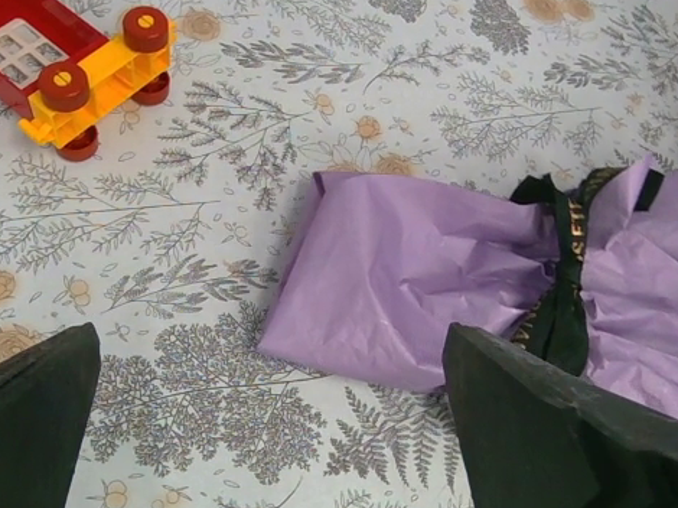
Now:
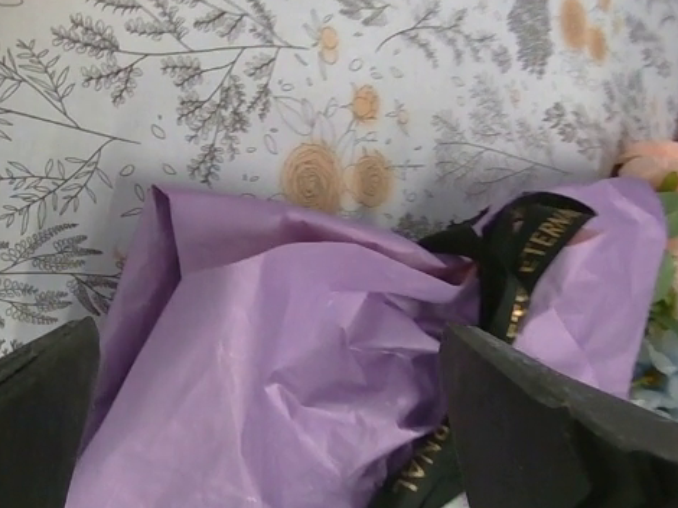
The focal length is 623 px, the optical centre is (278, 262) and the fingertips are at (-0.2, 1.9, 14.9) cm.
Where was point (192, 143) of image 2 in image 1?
[252, 190]
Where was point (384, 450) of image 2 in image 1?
[494, 325]
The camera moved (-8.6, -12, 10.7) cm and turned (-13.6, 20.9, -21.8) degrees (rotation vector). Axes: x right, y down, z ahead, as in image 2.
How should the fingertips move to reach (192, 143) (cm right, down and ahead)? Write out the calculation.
Match in image 1: (252, 190)
Lens distortion: small
Without the rotation = (252, 190) rotated by (13.6, -20.9, 21.8) degrees = (71, -30)
Disparity in y = -30 - 143 = -173 px
Pixels from centre = -30 - 262 = -292 px
Depth = (focal length · move down - pixels from centre · move ahead) / disparity = (623 · (-12) - (-292) · 10.7) / (-173) = (-7476 - (-3124.4)) / (-173) = -4351.6 / (-173) = 25.2 cm
Right of the camera = (x - centre x) · depth / focal length = (192 - 278) · 25.2 / 623 = -3.5 cm
Down from the camera = (y - centre y) · depth / focal length = (143 - 262) · 25.2 / 623 = -4.8 cm
Offset = (right, down, depth) - fingertips = (-3.5, -4.8, 25.2) - (-0.2, 1.9, 14.9) = (-3.3, -6.7, 10.3) cm
Would the fingertips close on that exact spot? no
